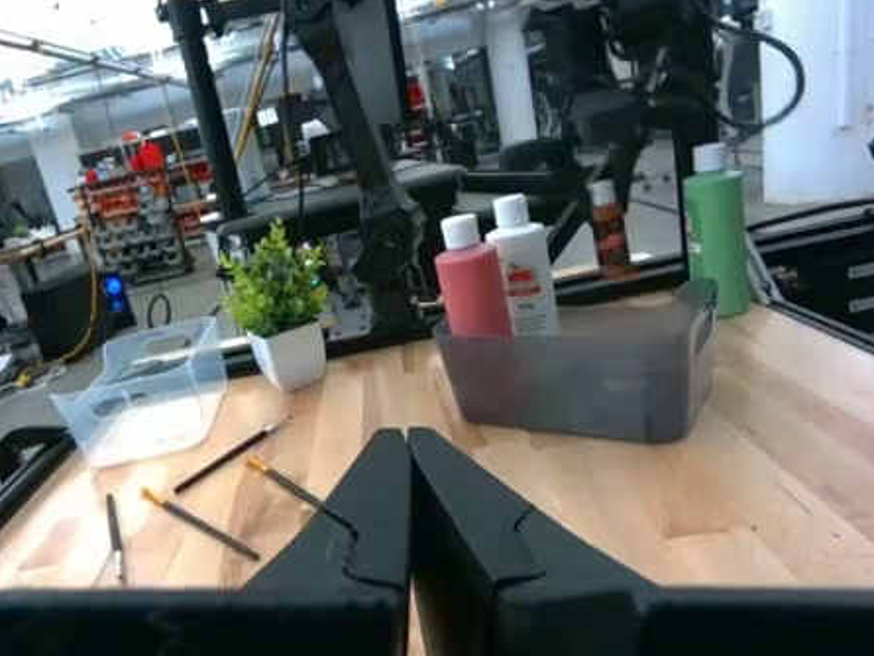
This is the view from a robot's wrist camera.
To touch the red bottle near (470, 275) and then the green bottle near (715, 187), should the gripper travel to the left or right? right
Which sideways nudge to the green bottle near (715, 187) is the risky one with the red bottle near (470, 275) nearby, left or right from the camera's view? left
